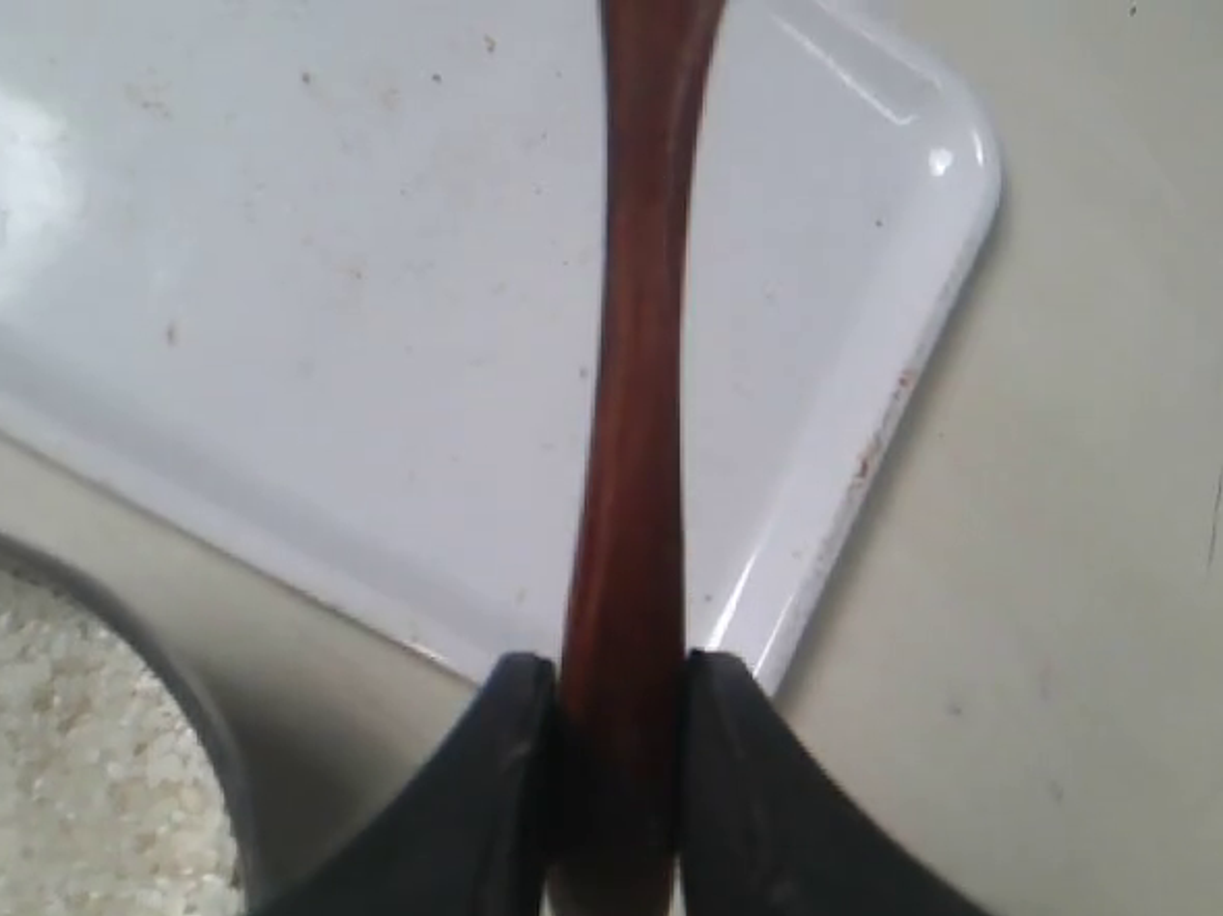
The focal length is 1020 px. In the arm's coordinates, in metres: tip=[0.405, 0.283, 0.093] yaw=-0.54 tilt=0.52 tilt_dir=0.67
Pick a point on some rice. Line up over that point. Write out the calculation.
Rice: pixel (102, 859)
Where the gripper would land: (623, 727)
Gap right in the picture ≈ -0.072 m
Gap up in the picture ≈ -0.030 m
Picture right, in the arm's axes = (cos(yaw), sin(yaw)) = (cos(-0.54), sin(-0.54)) = (0.858, -0.514)
Picture up, in the arm's axes = (-sin(yaw), cos(yaw)) = (0.514, 0.858)
Move = gap right · picture right + gap up · picture up = -0.072 · (0.858, -0.514) + (-0.030) · (0.514, 0.858) = (-0.077, 0.011) m
Target = tip + move = (0.405, 0.283) + (-0.077, 0.011) = (0.328, 0.294) m
Length of the move = √((-0.077)² + 0.011²) = 0.078 m
Lined up before moving (within 0.02 m)? 0.078 ≥ 0.02, so no
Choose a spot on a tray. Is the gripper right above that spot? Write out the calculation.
Tray: pixel (287, 237)
Where the gripper would land: (623, 727)
Gap right in the picture ≈ -0.054 m
Gap up in the picture ≈ 0.092 m
Picture right, in the arm's axes = (cos(yaw), sin(yaw)) = (cos(-0.54), sin(-0.54)) = (0.858, -0.514)
Picture up, in the arm's axes = (-sin(yaw), cos(yaw)) = (0.514, 0.858)
Move = gap right · picture right + gap up · picture up = -0.054 · (0.858, -0.514) + 0.092 · (0.514, 0.858) = (0.001, 0.107) m
Target = tip + move = (0.405, 0.283) + (0.001, 0.107) = (0.406, 0.390) m
Length of the move = √(0.001² + 0.107²) = 0.107 m
Lined up (within 0.02 m)? 0.107 ≥ 0.02, so no
